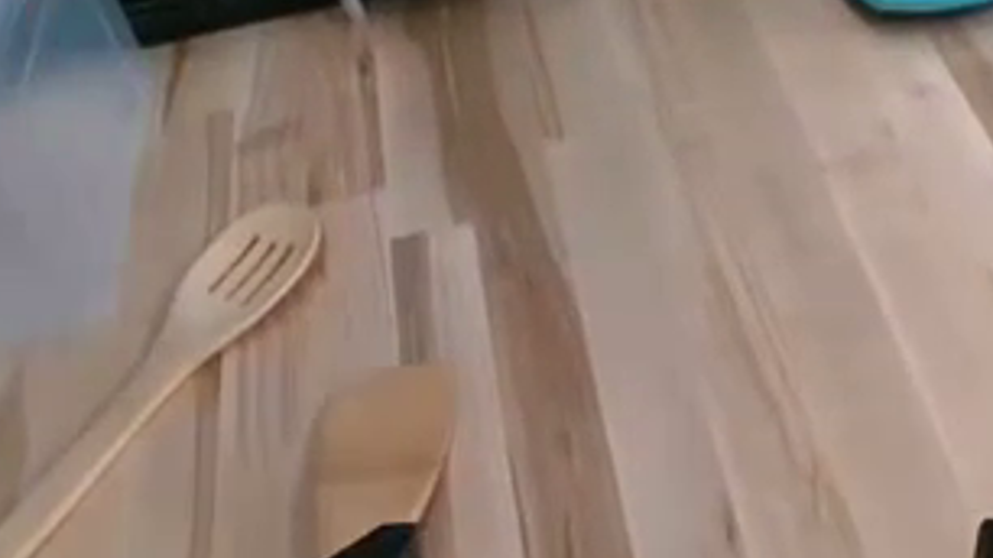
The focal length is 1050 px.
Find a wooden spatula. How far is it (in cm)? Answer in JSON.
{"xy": [384, 423], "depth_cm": 47.9}
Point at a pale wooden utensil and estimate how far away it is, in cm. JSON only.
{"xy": [248, 267], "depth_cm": 54.4}
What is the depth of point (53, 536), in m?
0.467
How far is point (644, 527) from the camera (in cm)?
43.4
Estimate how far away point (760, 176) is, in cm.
54.2
